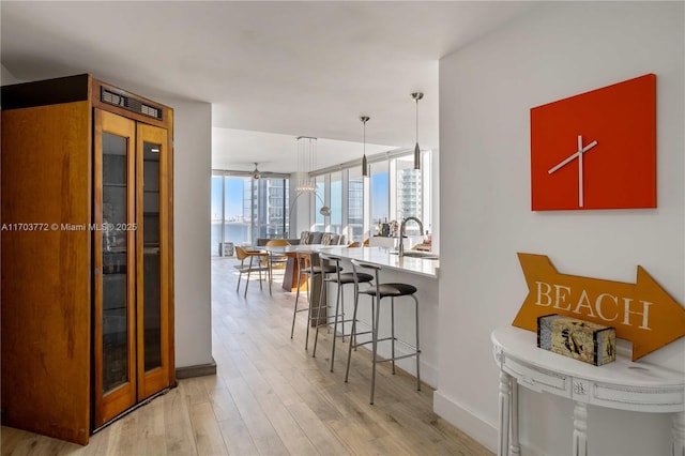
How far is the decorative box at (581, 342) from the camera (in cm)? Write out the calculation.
Endpoints: (536, 330), (616, 349)
True size ≈ 32.8 cm
Apparent size = √((616 − 536)² + (349 − 330)²) = 82 px
Focal length ≈ 400 px
Distance = focal length × true size ÷ apparent size = 400 × 32.8 ÷ 82 = 160.0 cm
